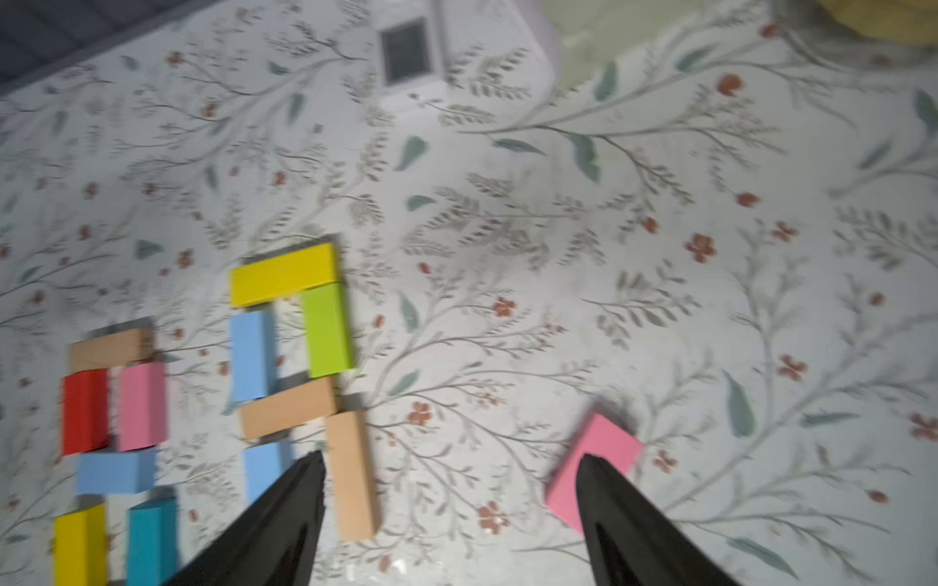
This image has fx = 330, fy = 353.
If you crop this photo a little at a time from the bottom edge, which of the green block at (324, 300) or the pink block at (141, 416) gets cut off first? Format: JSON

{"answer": "the pink block"}

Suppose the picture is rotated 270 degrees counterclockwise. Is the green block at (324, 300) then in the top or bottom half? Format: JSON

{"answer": "top"}

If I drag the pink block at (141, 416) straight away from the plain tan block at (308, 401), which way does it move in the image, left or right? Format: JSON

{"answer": "left"}

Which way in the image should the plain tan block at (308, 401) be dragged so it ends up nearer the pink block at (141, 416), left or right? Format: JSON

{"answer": "left"}

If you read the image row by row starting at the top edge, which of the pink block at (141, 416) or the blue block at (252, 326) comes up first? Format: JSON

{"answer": "the blue block"}

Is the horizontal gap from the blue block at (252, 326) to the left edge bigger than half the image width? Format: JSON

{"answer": "no"}

